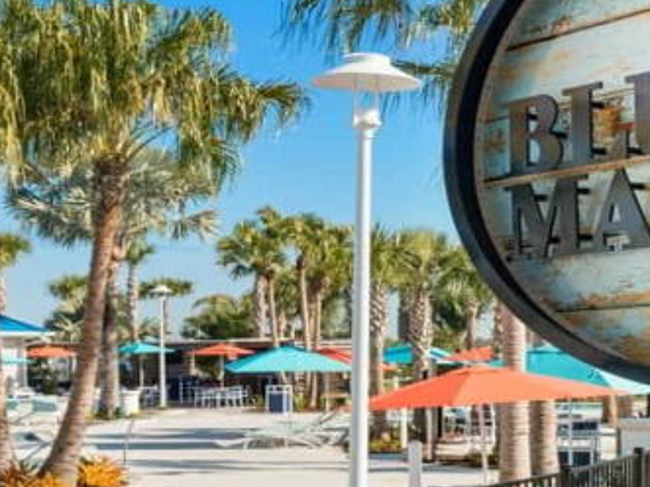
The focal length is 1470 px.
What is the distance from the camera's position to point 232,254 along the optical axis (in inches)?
2426

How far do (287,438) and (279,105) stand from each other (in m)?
11.8

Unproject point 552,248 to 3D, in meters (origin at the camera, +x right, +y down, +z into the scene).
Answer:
(0.42, 0.01, 2.73)

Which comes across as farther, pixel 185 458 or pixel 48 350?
pixel 48 350

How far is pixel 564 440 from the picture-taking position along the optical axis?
87.0 ft

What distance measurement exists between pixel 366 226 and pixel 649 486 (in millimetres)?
3843

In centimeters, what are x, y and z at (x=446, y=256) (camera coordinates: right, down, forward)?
(348, 36, 4207)

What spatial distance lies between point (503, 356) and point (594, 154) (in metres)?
12.1

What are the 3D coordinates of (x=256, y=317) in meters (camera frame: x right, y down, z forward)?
(-2.92, 3.12, 62.54)

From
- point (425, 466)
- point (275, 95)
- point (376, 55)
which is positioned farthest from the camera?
point (425, 466)

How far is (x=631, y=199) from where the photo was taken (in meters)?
2.60

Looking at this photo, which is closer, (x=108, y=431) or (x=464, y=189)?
(x=464, y=189)

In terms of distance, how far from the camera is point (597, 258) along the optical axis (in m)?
2.68

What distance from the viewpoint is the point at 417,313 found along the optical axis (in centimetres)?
4150

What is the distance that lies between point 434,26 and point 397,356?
3251 cm

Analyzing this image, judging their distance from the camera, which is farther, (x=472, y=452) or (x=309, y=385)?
(x=309, y=385)

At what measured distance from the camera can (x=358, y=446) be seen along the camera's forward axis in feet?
35.1

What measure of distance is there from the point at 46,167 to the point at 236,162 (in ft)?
8.41

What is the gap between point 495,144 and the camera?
9.17 feet

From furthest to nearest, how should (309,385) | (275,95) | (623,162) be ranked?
1. (309,385)
2. (275,95)
3. (623,162)

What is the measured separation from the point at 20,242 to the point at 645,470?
48416 millimetres

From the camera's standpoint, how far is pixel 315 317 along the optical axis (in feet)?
196

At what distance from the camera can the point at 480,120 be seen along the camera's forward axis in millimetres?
2812
